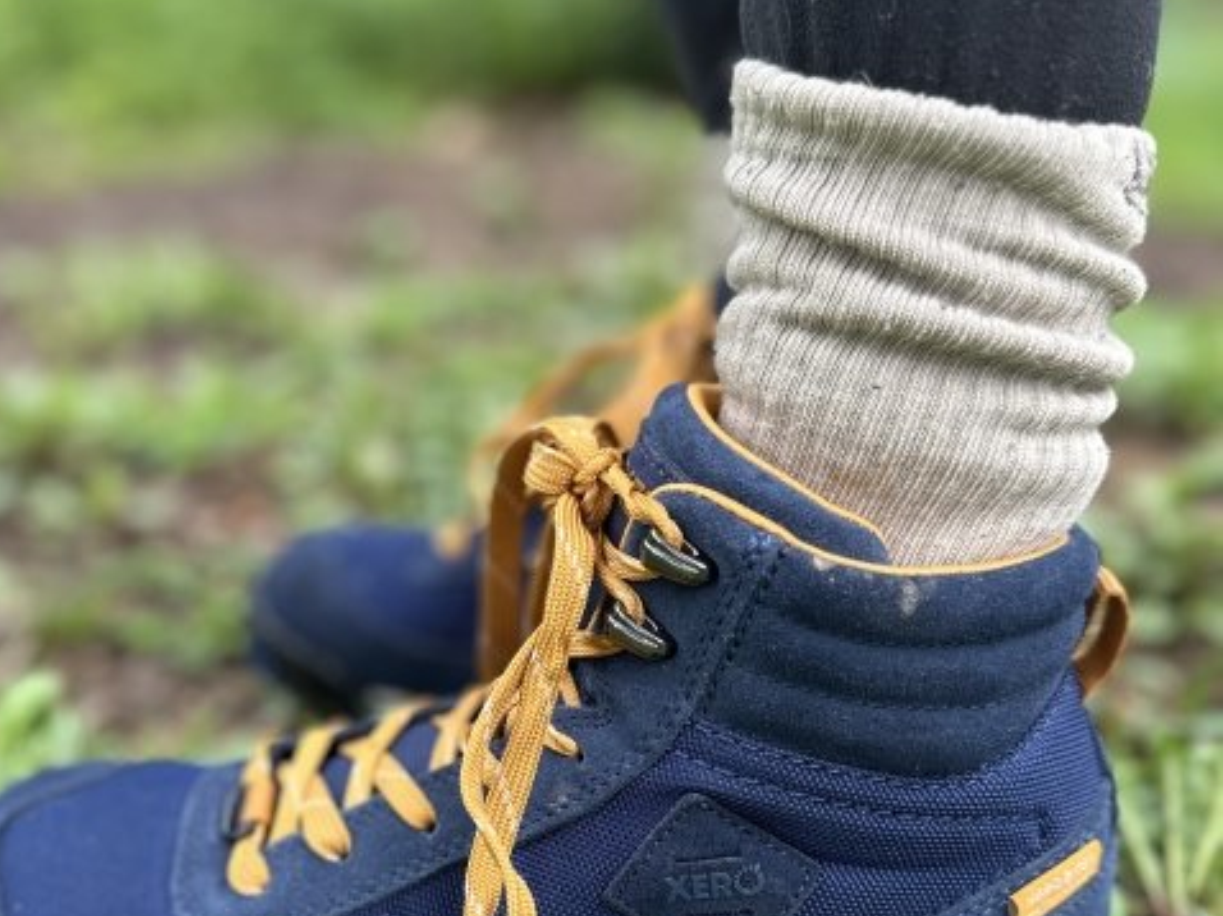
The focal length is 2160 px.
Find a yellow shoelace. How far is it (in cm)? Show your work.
Pixel: (484, 712)
Endpoints: (259, 891), (623, 466)
Size in pixels = √((623 - 259)² + (891 - 466)²) = 560 px
True size ≈ 13.1 cm
Depth = focal length · true size / size in pixels = 2160 · 13.1 / 560 = 50.5 cm
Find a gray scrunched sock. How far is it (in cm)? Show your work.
Pixel: (927, 308)
Endpoints: (850, 83), (1014, 553)
Size in pixels = √((1014 - 850)² + (553 - 83)²) = 498 px
True size ≈ 10.8 cm
Depth = focal length · true size / size in pixels = 2160 · 10.8 / 498 = 46.8 cm
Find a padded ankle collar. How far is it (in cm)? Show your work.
Pixel: (907, 658)
Endpoints: (712, 689), (1080, 633)
Size in pixels = √((1080 - 712)² + (689 - 633)²) = 372 px
True size ≈ 8.3 cm
Depth = focal length · true size / size in pixels = 2160 · 8.3 / 372 = 48.2 cm
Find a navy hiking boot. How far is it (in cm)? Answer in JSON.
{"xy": [589, 858], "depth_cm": 50.6}
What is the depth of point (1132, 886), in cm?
63.0
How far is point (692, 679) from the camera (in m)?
0.49
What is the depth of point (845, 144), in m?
0.46
